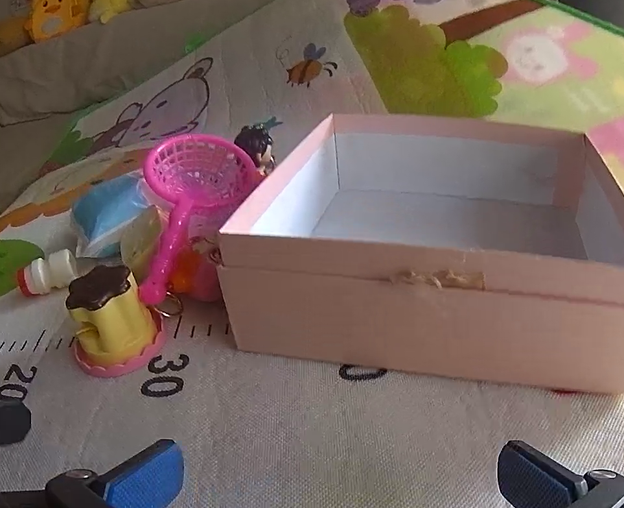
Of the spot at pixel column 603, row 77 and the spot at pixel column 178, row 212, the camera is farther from the spot at pixel column 603, row 77.
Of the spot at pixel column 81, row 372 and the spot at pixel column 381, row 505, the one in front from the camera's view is the spot at pixel column 381, row 505.
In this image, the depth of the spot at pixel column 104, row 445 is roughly 200 mm.
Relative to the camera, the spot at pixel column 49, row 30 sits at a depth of 1429 mm.
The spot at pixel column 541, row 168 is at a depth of 333 mm.
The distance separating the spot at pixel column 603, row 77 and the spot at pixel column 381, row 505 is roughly 478 mm.
